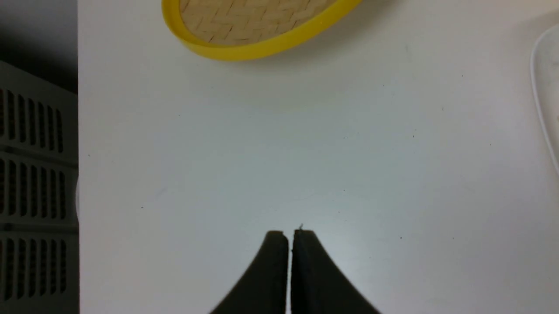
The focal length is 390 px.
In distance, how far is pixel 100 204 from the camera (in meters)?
0.476

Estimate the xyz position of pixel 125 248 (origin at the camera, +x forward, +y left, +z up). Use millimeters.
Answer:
(451, 177, -99)

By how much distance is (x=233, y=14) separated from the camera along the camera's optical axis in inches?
16.63

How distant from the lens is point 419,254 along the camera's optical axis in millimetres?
353

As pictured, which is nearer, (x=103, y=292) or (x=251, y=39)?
(x=251, y=39)

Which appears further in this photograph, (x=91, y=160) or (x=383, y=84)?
(x=91, y=160)

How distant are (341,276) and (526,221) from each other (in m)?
0.312

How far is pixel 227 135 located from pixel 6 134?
353 millimetres

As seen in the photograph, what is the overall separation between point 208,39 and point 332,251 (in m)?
0.247

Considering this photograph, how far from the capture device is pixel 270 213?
405mm

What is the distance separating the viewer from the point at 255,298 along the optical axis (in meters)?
0.079

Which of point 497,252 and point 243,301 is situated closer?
point 243,301

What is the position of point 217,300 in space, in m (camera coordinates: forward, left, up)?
(0.403, 0.065, -0.142)

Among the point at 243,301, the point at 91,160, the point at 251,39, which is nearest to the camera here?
the point at 243,301

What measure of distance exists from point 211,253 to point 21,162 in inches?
13.93

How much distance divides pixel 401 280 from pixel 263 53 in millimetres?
239

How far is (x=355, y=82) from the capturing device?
0.406 meters

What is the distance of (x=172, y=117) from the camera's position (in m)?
0.468

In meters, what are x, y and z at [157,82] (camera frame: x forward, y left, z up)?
(0.486, 0.152, 0.098)

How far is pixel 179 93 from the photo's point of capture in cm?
47.2

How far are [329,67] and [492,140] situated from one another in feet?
0.565

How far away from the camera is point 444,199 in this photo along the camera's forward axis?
356mm

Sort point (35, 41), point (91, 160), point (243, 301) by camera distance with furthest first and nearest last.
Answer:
1. point (35, 41)
2. point (91, 160)
3. point (243, 301)
